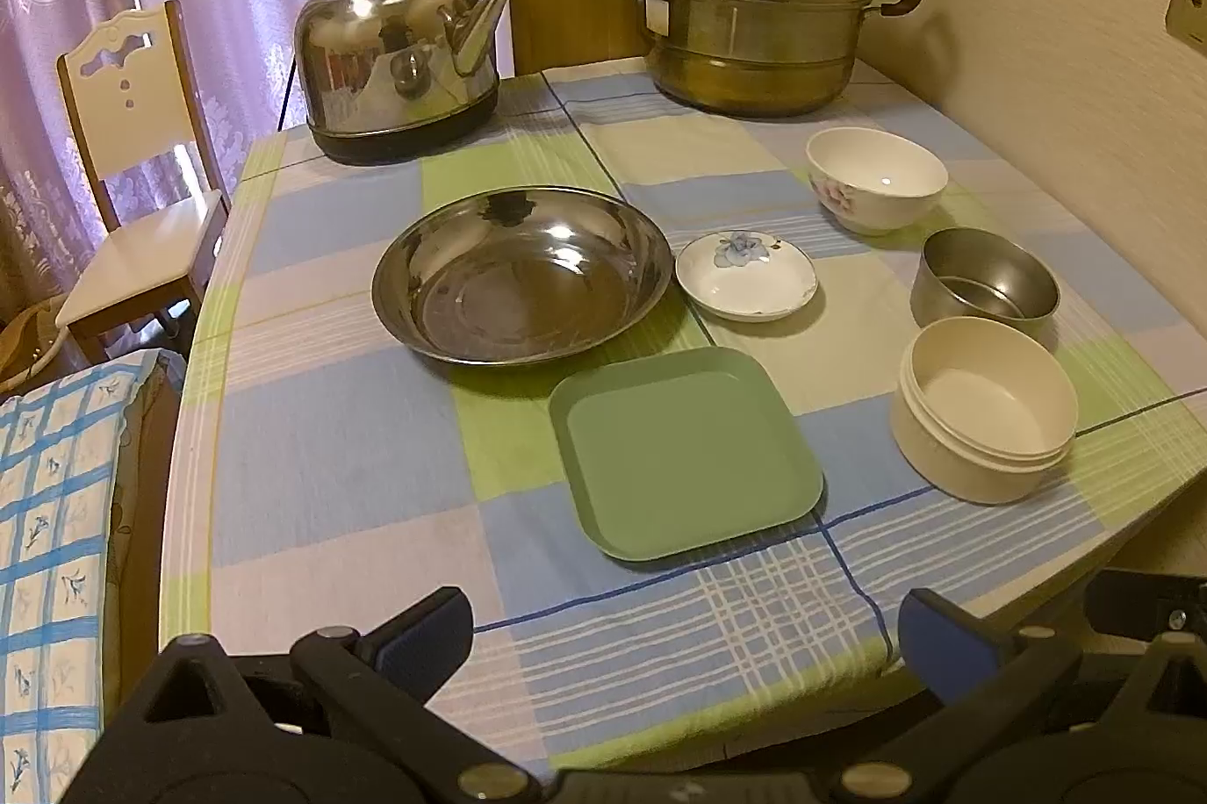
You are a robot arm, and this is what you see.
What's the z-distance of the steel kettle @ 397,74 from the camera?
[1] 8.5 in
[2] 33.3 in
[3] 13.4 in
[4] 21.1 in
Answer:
[4] 21.1 in
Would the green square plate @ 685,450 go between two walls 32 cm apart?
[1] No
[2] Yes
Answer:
[2] Yes
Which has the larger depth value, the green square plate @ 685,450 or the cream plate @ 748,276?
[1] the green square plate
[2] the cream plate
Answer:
[2] the cream plate
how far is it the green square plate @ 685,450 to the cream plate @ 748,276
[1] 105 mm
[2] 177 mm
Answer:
[2] 177 mm
